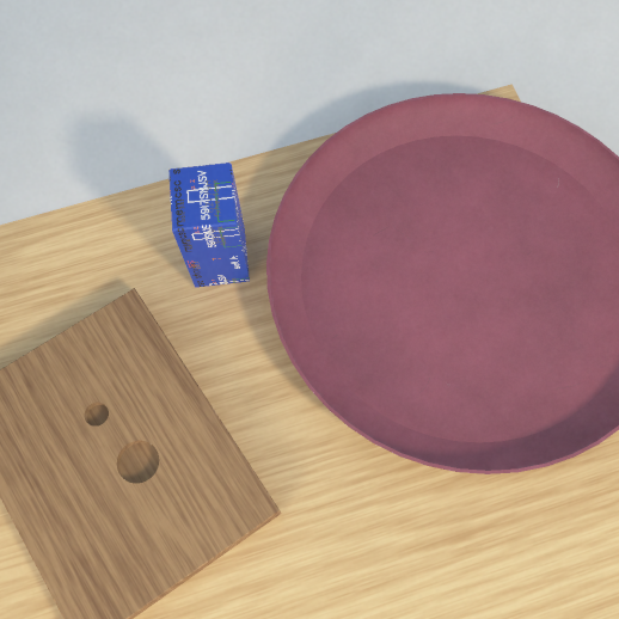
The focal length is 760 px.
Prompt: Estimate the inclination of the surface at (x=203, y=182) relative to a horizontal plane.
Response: Approx. 0 deg.

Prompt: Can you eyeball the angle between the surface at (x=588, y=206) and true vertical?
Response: Approx. 90 deg.

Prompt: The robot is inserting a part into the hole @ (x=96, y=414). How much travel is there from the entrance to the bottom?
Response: Approx. 5 mm.

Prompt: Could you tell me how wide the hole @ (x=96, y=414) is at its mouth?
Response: Approx. 12 mm.

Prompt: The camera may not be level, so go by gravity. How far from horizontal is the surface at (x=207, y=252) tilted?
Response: Approx. 90 deg.

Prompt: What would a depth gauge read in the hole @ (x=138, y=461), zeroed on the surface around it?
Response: Approx. 6 mm.

